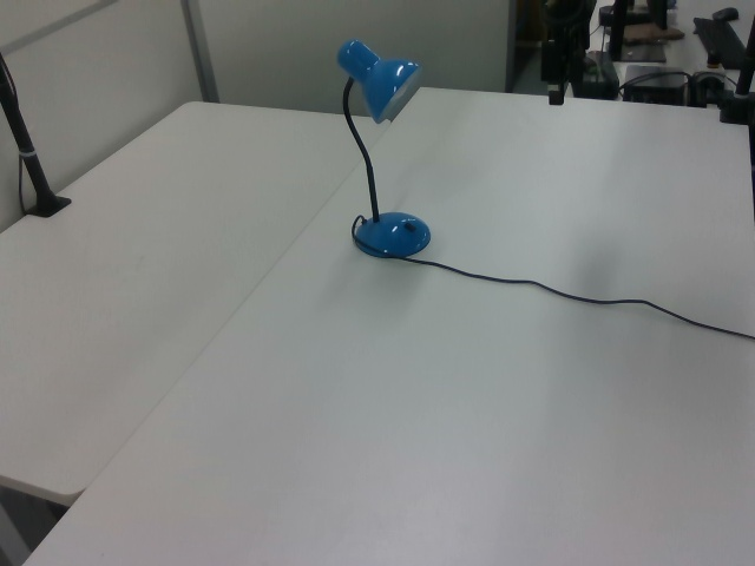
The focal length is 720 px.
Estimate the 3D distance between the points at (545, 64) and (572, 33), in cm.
7.5
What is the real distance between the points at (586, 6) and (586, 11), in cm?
0.7
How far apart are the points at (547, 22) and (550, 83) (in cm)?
8.5
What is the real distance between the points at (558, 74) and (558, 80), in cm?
0.9
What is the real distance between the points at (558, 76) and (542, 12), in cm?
9.6
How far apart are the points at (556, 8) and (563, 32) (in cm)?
3.5
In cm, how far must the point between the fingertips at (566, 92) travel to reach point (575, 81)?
4.3
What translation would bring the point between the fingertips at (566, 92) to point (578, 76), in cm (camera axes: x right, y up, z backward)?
2.4, 3.2, -2.0
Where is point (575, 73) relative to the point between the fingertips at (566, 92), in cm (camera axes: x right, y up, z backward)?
1.9, 3.6, -2.1
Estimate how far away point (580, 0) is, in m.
1.019
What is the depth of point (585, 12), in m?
1.031
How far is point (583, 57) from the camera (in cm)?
112.9
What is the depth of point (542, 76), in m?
1.056
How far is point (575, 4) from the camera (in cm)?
101.9
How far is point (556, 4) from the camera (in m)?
1.023
